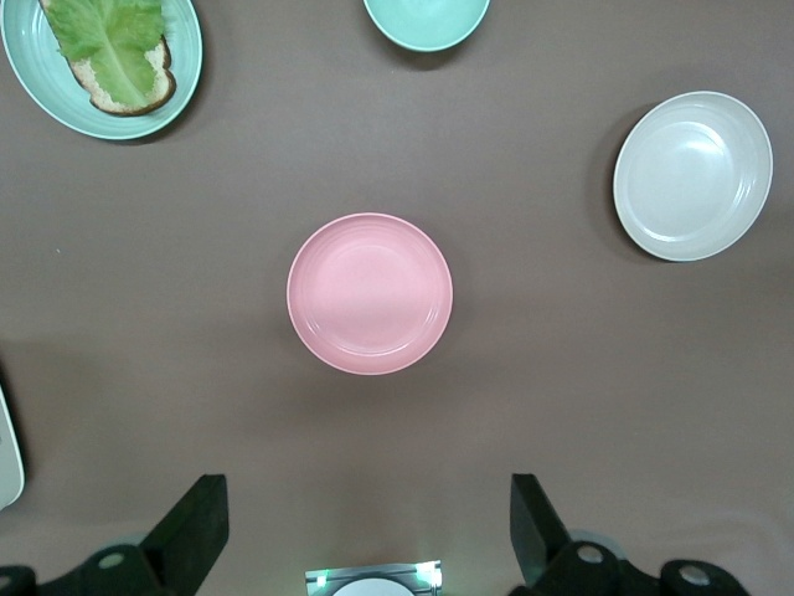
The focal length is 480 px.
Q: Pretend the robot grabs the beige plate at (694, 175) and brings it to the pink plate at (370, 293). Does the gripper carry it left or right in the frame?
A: Left
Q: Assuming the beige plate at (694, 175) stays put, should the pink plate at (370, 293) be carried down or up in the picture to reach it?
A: Up
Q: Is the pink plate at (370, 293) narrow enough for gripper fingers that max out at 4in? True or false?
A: False
